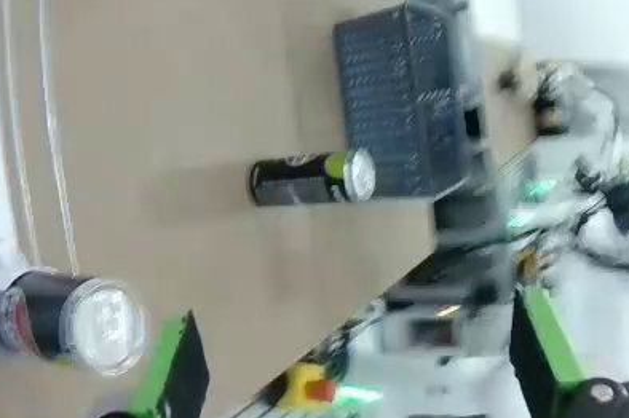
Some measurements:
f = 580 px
Judging from the image, how far is the mid-table can at pixel [312, 179] from the dispenser can at pixel [58, 319]?
a) 117.2 cm
b) 21.2 cm
c) 37.5 cm
d) 66.3 cm
c
How long is the mid-table can at pixel [312, 179] physically?
a) 8.9 cm
b) 42.7 cm
c) 15.0 cm
d) 25.3 cm
c
Compare the dispenser can at pixel [58, 319] with the mid-table can at pixel [312, 179]: which one is closer to the camera?
a) the dispenser can
b) the mid-table can
a
would the mid-table can at pixel [312, 179] be more than 9 cm across
a) No
b) Yes
a
